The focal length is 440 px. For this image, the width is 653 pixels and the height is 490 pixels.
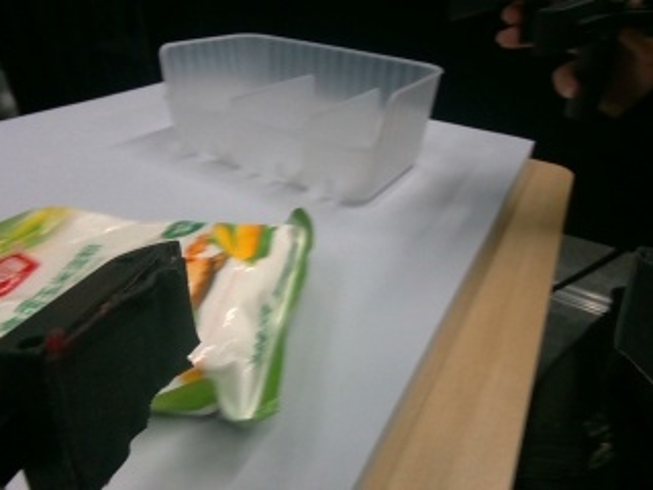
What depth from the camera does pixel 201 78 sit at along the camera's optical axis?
0.459 m

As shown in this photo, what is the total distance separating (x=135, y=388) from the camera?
0.072 meters

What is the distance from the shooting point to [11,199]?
14.05 inches

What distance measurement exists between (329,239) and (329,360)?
0.368ft

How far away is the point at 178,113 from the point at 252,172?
87 mm

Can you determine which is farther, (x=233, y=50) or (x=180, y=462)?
(x=233, y=50)

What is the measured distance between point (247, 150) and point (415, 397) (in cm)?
25.6

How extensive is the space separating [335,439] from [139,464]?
0.259 ft

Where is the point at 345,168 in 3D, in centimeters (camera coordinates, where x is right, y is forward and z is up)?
(1.6, 34.5, 6.0)

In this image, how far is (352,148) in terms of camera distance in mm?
331

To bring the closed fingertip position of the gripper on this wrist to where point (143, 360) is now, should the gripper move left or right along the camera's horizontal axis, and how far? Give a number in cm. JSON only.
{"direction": "left", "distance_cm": 4.8}

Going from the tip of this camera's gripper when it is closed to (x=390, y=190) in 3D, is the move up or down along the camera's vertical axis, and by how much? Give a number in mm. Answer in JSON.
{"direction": "up", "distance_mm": 55}

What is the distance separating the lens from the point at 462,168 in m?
0.435

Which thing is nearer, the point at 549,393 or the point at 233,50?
the point at 549,393

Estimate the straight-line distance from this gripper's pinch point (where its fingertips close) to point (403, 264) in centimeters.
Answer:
18.9

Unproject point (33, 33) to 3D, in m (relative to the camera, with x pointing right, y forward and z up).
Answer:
(-1.232, 1.965, 0.894)

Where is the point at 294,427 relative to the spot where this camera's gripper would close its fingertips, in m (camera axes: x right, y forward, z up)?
(-0.032, 0.084, -0.073)

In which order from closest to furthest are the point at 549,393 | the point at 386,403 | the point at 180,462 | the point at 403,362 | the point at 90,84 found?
the point at 180,462
the point at 386,403
the point at 403,362
the point at 549,393
the point at 90,84

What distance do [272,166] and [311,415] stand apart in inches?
9.42

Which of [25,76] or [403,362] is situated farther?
[25,76]

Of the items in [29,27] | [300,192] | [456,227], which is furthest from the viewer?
[29,27]

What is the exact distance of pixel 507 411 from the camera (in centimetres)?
22.4

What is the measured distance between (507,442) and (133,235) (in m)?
0.233

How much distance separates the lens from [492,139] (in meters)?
0.510

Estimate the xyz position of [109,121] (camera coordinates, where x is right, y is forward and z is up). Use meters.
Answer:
(-0.239, 0.508, 0.137)

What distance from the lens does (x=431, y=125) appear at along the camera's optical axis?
0.543 meters

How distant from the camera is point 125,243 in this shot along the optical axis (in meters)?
0.262
